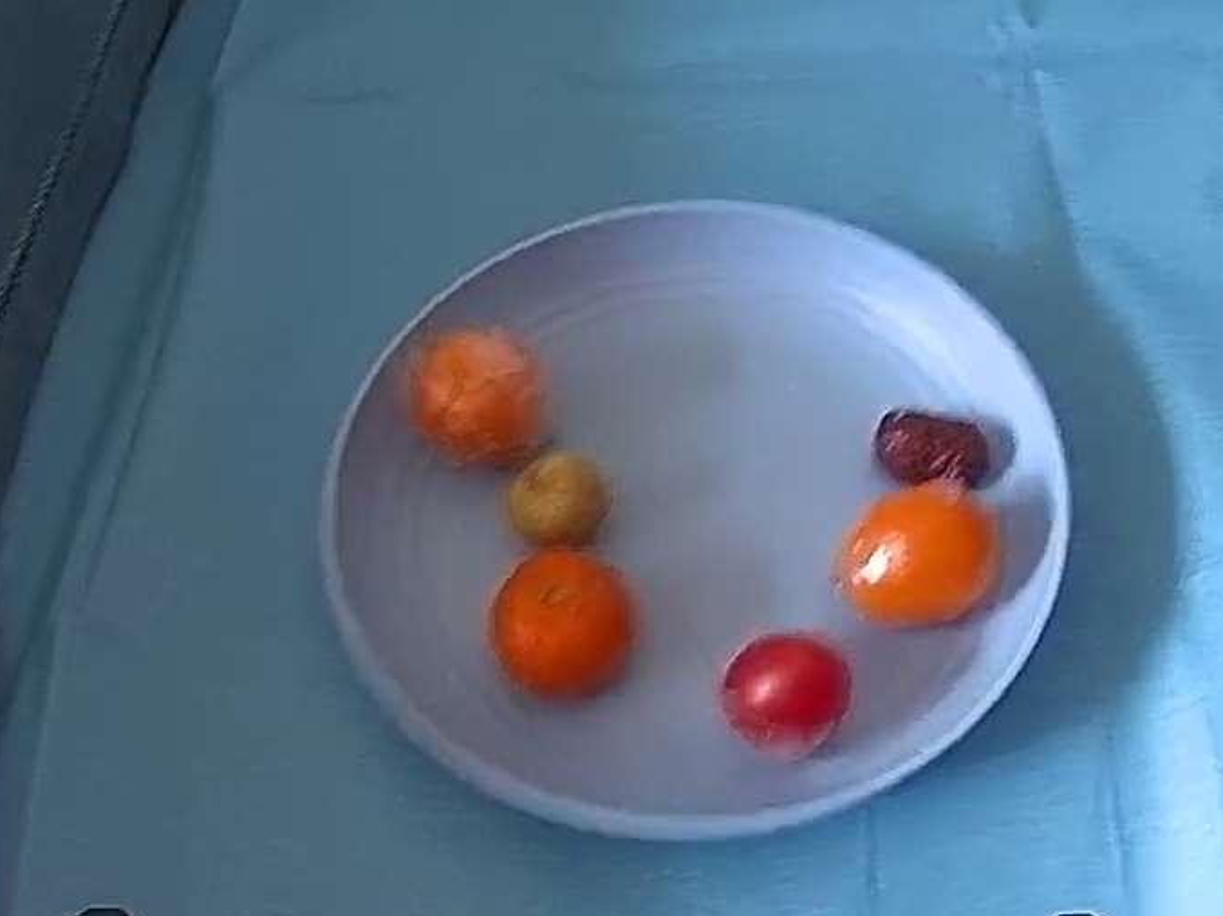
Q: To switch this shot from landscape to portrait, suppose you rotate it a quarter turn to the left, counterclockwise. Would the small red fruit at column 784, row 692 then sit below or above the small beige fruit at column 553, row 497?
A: above
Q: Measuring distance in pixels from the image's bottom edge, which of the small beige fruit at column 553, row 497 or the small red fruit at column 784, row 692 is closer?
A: the small red fruit
